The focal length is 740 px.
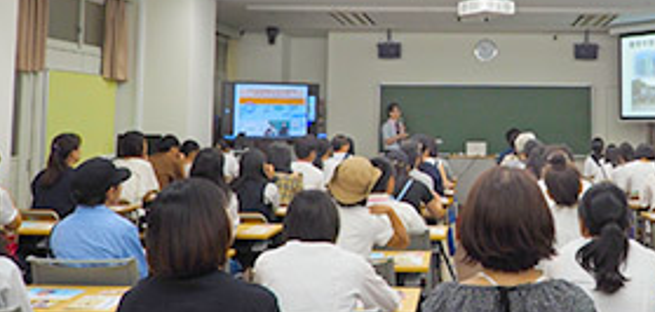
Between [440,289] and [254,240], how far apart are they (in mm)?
3328

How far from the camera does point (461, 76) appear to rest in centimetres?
1247

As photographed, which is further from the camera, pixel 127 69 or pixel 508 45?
pixel 508 45

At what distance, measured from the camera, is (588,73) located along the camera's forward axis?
1208cm

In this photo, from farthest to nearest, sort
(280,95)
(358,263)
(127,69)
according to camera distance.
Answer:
1. (280,95)
2. (127,69)
3. (358,263)

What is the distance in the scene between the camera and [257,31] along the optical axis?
43.7 feet

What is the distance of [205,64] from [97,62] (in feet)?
4.28

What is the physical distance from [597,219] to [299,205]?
1058 millimetres

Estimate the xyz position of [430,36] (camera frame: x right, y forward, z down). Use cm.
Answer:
(177, 1257, -206)

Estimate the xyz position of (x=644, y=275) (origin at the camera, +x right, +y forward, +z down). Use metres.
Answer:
(1.08, 2.43, 0.42)

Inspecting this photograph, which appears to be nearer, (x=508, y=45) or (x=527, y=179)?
(x=527, y=179)

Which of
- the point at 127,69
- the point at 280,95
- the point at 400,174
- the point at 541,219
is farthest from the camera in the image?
the point at 280,95

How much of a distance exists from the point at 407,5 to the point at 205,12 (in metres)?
2.58

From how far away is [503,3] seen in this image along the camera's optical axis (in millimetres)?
7687

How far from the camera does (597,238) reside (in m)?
2.47

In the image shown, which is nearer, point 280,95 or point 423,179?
point 423,179

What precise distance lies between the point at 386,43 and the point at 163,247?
10.9 metres

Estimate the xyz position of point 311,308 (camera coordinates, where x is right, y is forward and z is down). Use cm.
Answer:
(-4, 260, 51)

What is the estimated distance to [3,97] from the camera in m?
6.19

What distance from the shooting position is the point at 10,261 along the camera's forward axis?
8.99 feet

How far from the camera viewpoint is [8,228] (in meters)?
4.85

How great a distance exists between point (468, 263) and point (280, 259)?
1.10 m

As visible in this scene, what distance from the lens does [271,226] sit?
497 cm
